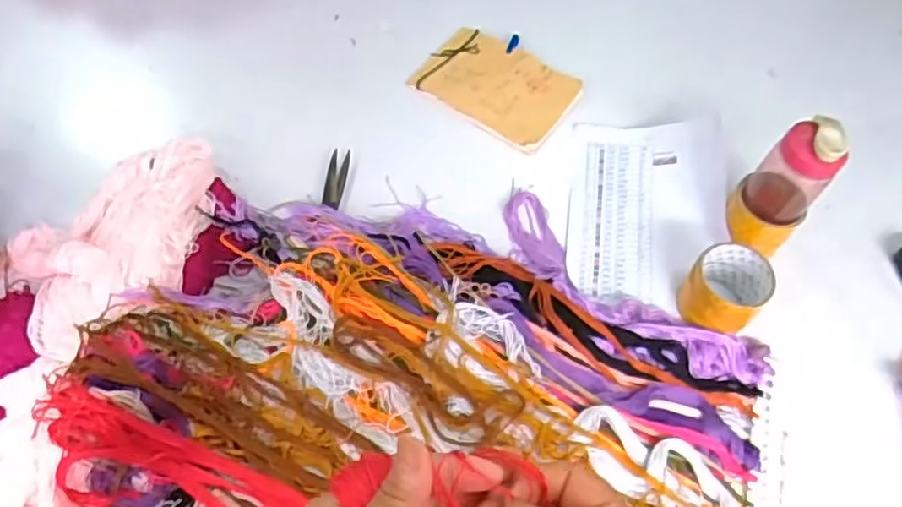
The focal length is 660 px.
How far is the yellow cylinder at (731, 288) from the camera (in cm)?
74.7
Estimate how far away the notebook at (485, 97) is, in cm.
93.8
